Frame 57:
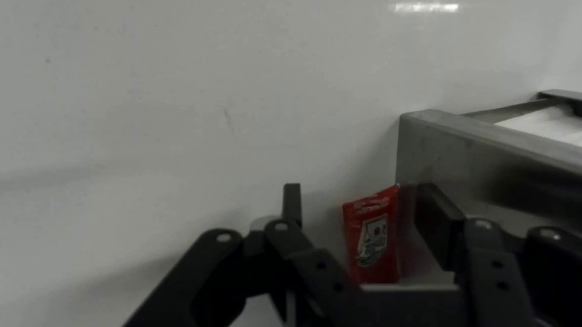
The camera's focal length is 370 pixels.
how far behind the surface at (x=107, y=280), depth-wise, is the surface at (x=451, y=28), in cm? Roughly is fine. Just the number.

3

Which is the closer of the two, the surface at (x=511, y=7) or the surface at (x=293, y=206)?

surface at (x=293, y=206)

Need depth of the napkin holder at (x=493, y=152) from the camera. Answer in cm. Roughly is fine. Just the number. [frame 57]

15

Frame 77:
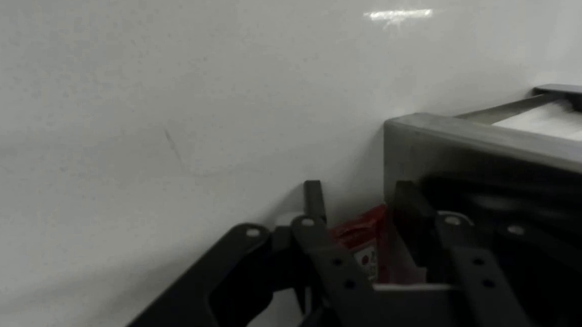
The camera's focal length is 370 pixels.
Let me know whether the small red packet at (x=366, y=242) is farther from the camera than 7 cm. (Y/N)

Y.

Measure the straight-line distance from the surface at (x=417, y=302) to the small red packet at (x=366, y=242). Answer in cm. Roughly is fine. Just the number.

9

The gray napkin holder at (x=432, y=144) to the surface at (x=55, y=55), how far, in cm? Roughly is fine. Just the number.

14

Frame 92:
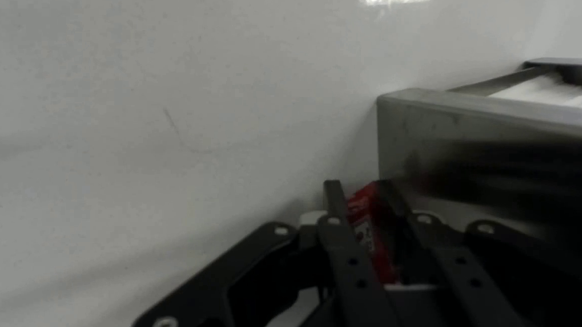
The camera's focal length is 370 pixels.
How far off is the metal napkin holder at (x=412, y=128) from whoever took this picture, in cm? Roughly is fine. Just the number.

17

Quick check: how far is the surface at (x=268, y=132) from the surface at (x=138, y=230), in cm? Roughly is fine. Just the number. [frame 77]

6

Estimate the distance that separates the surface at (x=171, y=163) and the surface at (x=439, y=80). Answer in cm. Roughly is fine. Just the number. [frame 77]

14

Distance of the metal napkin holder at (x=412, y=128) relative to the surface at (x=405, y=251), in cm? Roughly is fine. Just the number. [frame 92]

6

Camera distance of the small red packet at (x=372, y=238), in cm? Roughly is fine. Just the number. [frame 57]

21

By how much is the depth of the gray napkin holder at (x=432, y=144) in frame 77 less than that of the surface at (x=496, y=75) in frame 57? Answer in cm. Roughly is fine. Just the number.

8

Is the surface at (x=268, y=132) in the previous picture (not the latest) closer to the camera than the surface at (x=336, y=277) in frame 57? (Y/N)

N.

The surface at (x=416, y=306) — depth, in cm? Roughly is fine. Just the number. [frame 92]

9

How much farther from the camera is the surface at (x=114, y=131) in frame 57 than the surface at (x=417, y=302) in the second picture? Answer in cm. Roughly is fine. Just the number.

6

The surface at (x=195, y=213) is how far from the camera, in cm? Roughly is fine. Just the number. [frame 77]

15

